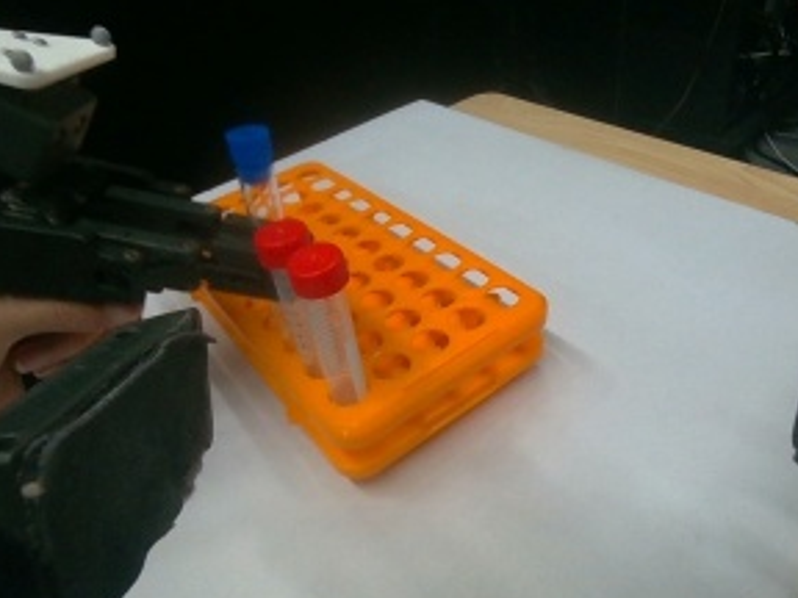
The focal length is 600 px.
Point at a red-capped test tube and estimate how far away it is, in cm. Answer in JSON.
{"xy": [317, 267], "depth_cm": 20.7}
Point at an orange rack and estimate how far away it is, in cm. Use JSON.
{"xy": [450, 319], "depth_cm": 29.0}
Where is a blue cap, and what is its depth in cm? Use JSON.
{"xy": [250, 145], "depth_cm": 23.6}
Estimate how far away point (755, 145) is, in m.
1.751
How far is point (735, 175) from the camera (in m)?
0.495
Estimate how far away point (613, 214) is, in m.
0.433
